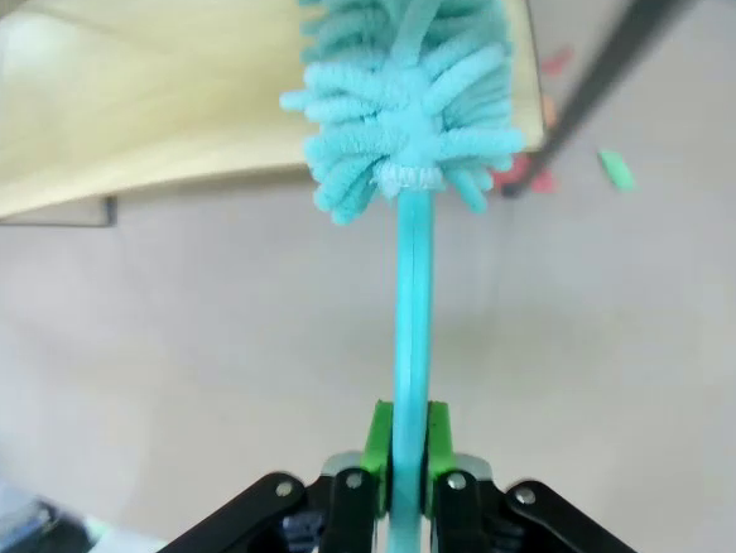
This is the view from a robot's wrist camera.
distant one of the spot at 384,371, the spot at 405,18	spot at 384,371
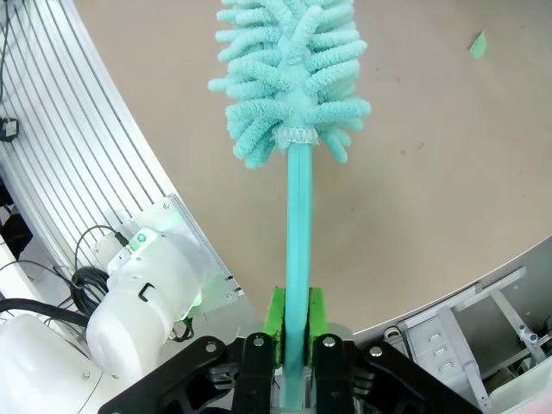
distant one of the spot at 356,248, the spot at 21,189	spot at 21,189
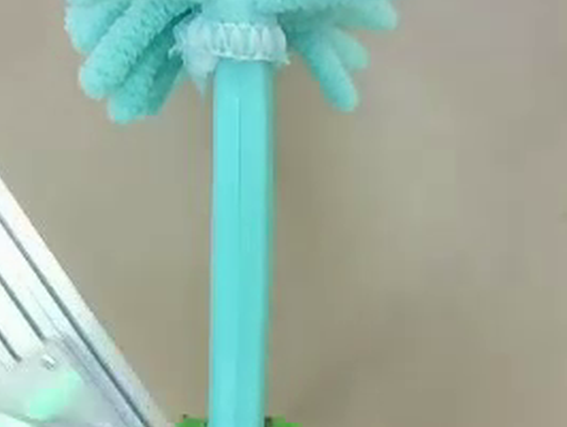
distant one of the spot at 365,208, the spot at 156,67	spot at 365,208
